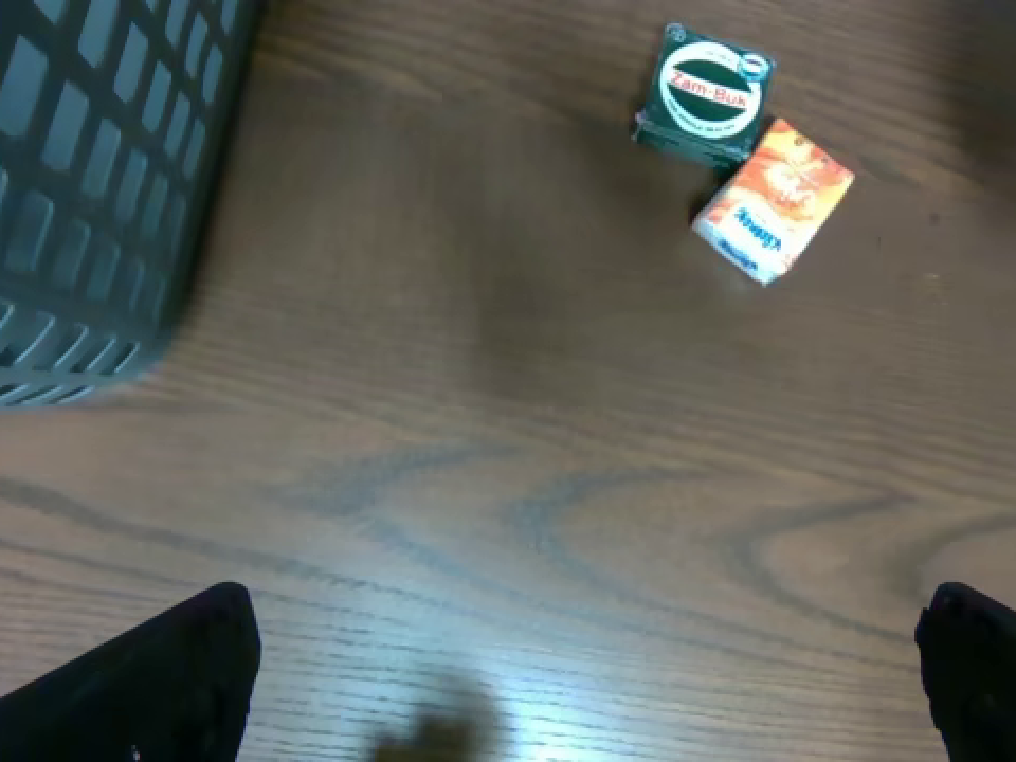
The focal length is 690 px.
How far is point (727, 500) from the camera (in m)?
0.36
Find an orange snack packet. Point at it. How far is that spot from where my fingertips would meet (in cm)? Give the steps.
Where the fingertips would meet: at (576, 625), depth ≈ 9.5 cm
Orange snack packet: at (758, 223), depth ≈ 35.4 cm
Forward = object depth − fingertip depth = 35.4 − 9.5 = 25.9 cm
Right of the fingertips ≈ 9.1 cm
Down from the fingertips ≈ -11.6 cm
Straight-line distance = √(forward² + right² + down²) = √(25.9² + 9.1² + (-11.6)²) = 29.8 cm
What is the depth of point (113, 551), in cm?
32.9
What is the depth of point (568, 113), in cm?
38.3
